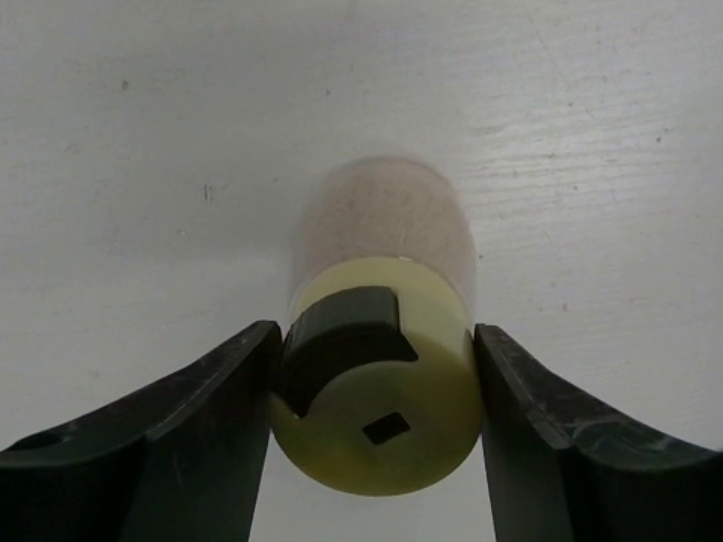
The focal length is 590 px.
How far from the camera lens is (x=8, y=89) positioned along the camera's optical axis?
209mm

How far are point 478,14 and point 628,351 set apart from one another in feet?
0.479

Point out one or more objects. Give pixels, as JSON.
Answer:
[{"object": "pale jar", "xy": [384, 234]}]

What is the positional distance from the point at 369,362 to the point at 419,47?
0.394 feet

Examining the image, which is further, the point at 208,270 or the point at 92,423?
the point at 208,270

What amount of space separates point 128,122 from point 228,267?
0.062m

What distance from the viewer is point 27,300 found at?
0.243m

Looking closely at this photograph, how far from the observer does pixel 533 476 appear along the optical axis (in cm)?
8.4

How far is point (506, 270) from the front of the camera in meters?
0.226

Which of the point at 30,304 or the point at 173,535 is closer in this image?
the point at 173,535

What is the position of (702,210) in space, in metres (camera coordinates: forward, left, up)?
(0.212, -0.127, 0.023)

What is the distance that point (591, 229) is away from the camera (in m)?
0.217

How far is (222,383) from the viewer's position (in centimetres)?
10.6

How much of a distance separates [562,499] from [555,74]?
163mm

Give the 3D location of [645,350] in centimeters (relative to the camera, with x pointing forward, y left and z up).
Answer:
(23.7, -11.7, -3.3)

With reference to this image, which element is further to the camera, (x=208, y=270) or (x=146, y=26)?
(x=208, y=270)

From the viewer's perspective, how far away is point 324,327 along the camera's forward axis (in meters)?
0.123

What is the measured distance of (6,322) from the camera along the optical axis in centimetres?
24.8
